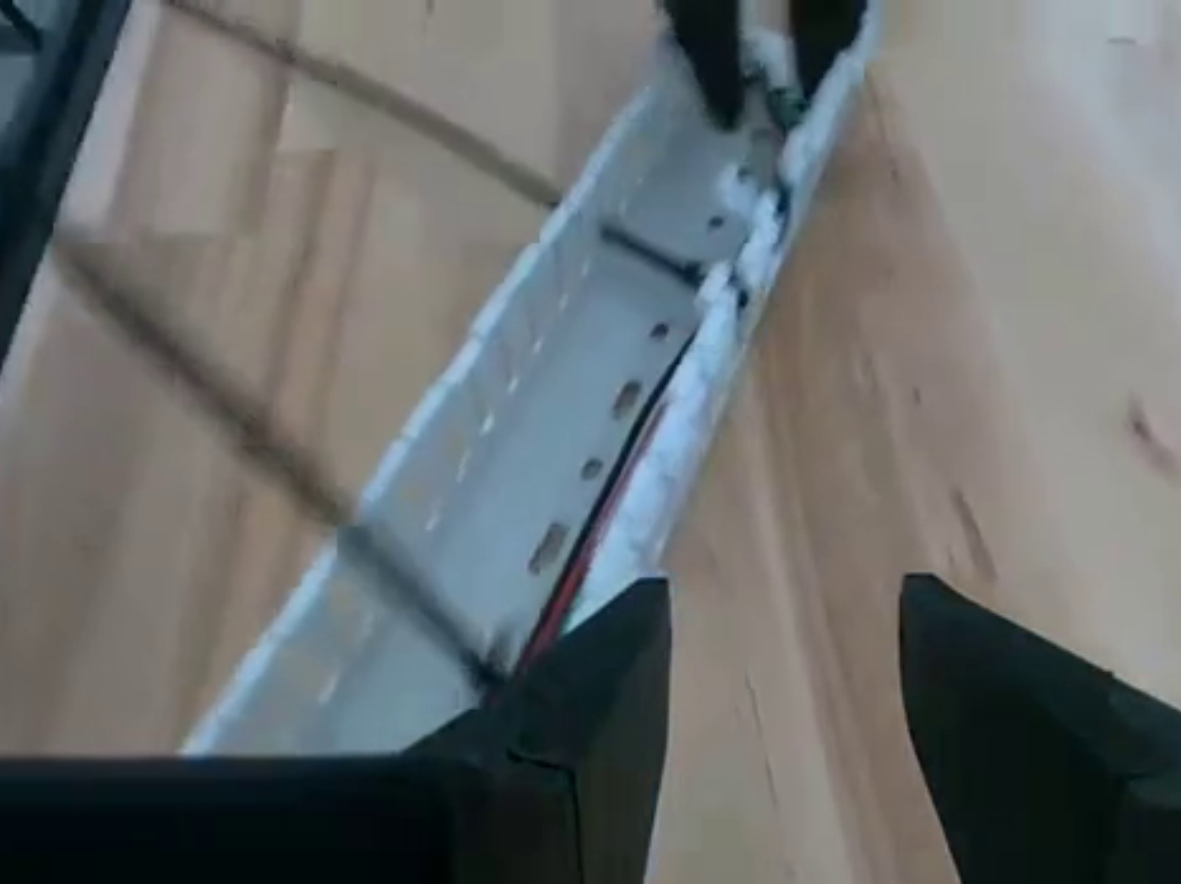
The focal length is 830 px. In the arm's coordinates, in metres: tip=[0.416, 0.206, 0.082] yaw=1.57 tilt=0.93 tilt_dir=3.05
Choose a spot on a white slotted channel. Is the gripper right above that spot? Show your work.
White slotted channel: pixel (556, 482)
Going straight down, the gripper lands at: (704, 751)
Offset right in the picture ≈ -0.039 m
Offset up in the picture ≈ 0.065 m
Picture right, in the arm's axes = (cos(yaw), sin(yaw)) = (cos(1.57), sin(1.57)) = (0.001, 1.000)
Picture up, in the arm's axes = (-sin(yaw), cos(yaw)) = (-1.000, 0.001)
Move = offset right * picture right + offset up * picture up = -0.039 * (0.001, 1.000) + 0.065 * (-1.000, 0.001) = (-0.065, -0.039) m
New position = tip + move = (0.416, 0.206) + (-0.065, -0.039) = (0.351, 0.167) m
Length of the move = sqrt((-0.065)^2 + (-0.039)^2) = 0.076 m
Lined up (within 0.02 m)? 0.076 >= 0.02, so no
